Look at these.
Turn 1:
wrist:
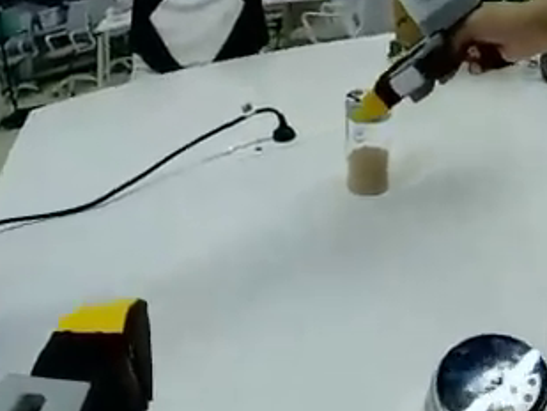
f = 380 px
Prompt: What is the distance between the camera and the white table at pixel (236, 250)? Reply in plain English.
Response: From the lens, the white table at pixel (236, 250) is about 0.403m away.

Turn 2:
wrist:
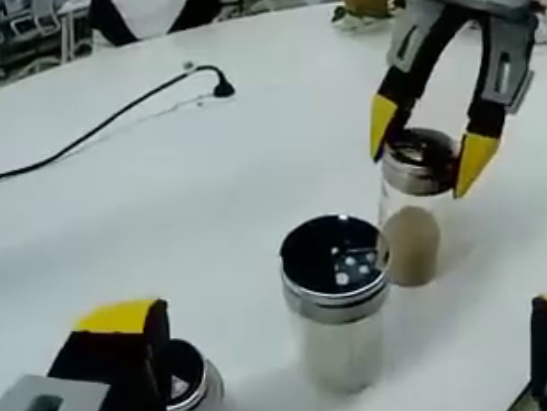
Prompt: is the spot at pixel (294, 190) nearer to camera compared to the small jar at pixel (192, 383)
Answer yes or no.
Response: No

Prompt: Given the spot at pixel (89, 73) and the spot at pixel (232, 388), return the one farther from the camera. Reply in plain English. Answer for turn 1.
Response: Between the spot at pixel (89, 73) and the spot at pixel (232, 388), the one lying at greater depth is the spot at pixel (89, 73).

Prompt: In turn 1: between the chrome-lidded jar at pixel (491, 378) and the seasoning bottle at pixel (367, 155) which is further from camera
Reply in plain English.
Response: Measured from the camera, the farther of the chrome-lidded jar at pixel (491, 378) and the seasoning bottle at pixel (367, 155) is the seasoning bottle.

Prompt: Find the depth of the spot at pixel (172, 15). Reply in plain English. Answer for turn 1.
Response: Judging by eye, the spot at pixel (172, 15) is 1.096m from the camera.

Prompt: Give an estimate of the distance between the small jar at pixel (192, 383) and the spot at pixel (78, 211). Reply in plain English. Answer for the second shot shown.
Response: From the small jar at pixel (192, 383) to the spot at pixel (78, 211) it is 0.327m.

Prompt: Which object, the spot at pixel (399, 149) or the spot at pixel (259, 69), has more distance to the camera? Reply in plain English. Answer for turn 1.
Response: When the spot at pixel (399, 149) and the spot at pixel (259, 69) are compared by camera distance, the farther is the spot at pixel (259, 69).

